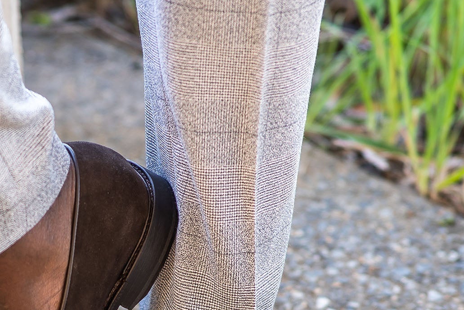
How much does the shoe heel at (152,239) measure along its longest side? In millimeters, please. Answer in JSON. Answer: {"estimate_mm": 79}
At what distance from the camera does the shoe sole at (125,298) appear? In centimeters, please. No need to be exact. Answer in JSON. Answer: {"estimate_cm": 76}
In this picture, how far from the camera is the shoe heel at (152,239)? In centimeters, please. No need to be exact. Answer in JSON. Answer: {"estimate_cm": 75}
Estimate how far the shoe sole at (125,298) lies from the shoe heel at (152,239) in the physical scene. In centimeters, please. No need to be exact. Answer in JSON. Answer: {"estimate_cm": 4}
